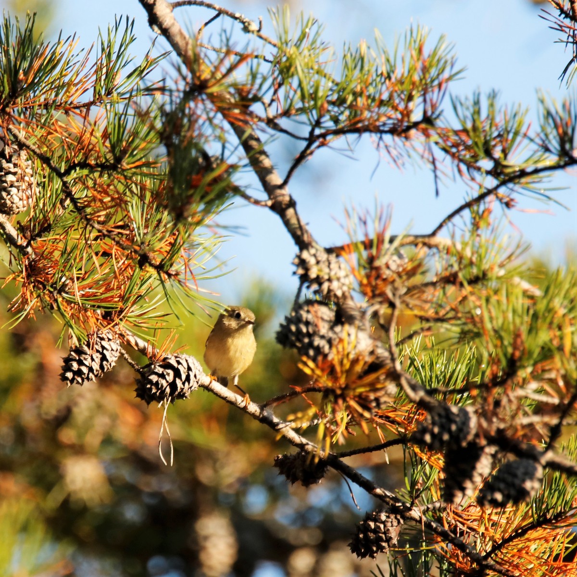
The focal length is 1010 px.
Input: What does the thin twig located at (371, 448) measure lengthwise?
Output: around 6.5cm
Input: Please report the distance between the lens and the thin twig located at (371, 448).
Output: around 97.1cm
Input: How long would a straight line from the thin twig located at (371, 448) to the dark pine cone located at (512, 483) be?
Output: around 22.4cm
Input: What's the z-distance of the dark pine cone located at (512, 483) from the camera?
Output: around 76.6cm
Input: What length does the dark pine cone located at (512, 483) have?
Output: around 5.6cm
